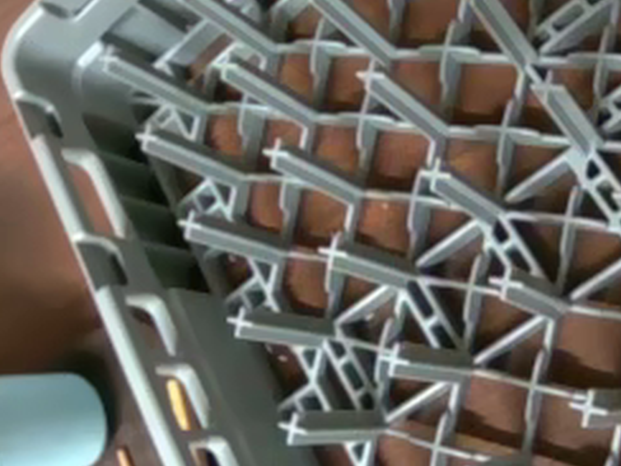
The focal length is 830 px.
nearer of point <118, 306> and point <108, 421>: Point <118, 306>
distance between point <352, 238> and point <113, 225>: 12.4 centimetres
point <263, 406> camera range: 41.7 centimetres
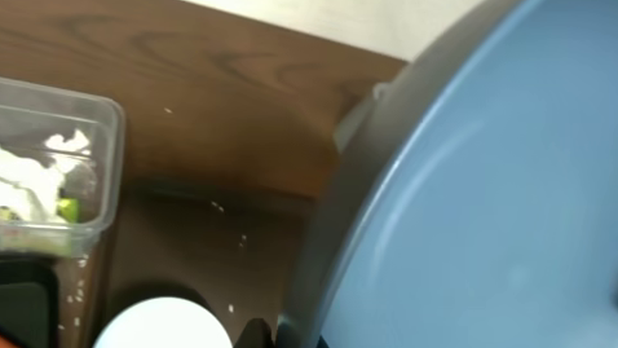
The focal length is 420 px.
nearer of point <586, 111> and point <12, 316>: Point <586, 111>
distance between point <336, 48> and point <107, 7>: 36.0 centimetres
point <246, 223> camera range: 48.6 centimetres
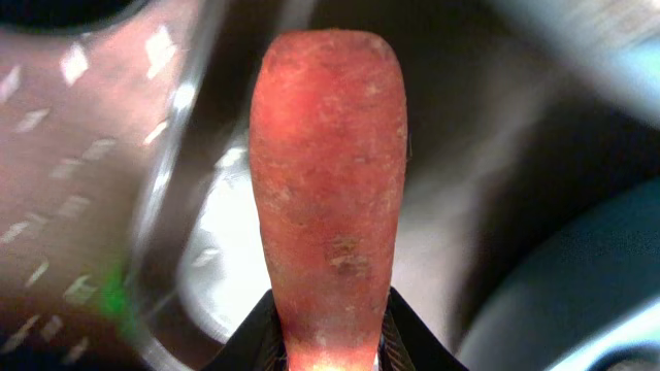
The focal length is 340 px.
nearer of point <538, 344> and point <337, 136>: Point <337, 136>
distance between point <39, 309> and point <538, 344>: 16.9 centimetres
point <578, 288> camera range: 8.7 centimetres
